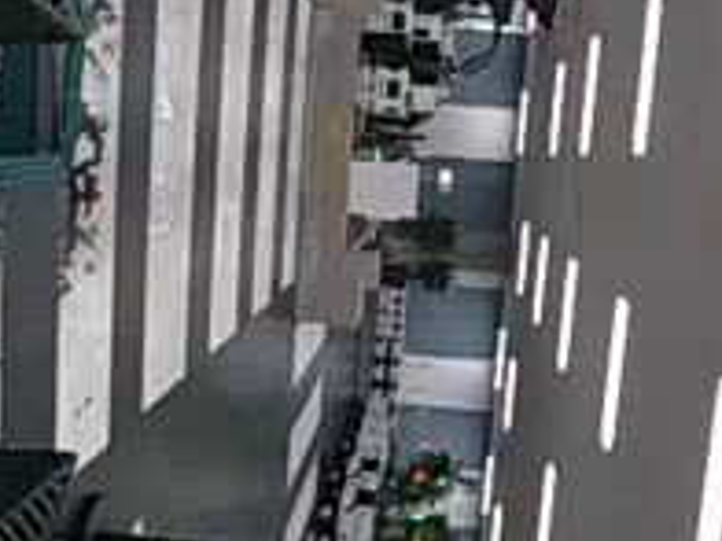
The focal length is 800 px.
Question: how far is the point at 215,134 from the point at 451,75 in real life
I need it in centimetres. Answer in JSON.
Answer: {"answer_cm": 702.3}

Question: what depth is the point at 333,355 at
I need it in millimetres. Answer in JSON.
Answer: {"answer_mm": 9893}

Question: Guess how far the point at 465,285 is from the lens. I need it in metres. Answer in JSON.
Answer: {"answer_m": 12.835}

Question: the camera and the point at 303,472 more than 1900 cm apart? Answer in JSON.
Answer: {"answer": false}

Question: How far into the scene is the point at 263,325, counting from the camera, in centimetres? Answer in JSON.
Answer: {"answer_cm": 551.1}

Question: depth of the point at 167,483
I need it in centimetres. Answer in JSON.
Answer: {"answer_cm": 365.5}

